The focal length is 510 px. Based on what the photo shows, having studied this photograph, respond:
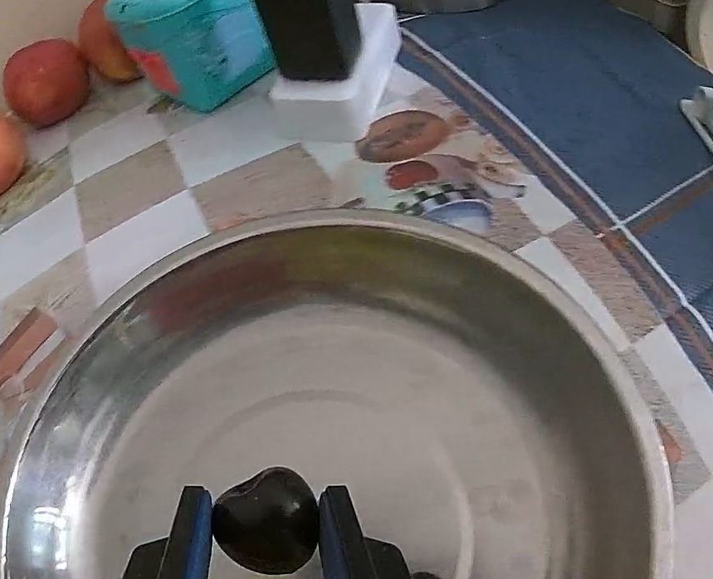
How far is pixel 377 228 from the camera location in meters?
0.190

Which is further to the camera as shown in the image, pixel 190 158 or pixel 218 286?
pixel 190 158

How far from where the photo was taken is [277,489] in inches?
4.38

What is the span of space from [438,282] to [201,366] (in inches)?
3.95

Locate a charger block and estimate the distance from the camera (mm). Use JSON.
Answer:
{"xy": [310, 17], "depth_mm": 218}

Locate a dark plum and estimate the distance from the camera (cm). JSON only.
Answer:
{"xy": [266, 532], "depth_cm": 10.6}

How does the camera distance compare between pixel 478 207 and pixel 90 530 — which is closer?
pixel 90 530

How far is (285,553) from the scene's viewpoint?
10.8 cm

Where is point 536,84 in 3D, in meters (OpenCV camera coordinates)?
(0.113, -0.126, 0.279)

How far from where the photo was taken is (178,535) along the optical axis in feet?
0.289

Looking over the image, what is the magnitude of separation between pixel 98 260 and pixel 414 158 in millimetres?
173

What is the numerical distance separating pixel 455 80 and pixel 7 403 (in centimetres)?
30.8

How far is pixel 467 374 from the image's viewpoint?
0.603ft

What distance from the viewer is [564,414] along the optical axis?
161 millimetres

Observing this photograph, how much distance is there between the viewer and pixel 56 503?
16.1cm

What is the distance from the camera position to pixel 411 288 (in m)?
0.193

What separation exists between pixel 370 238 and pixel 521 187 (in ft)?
0.300

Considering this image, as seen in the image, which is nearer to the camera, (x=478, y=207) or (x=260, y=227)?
(x=260, y=227)

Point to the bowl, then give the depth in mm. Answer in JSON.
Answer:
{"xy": [593, 341], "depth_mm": 153}

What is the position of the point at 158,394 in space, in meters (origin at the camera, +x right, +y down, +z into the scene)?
(-0.081, 0.042, 0.194)
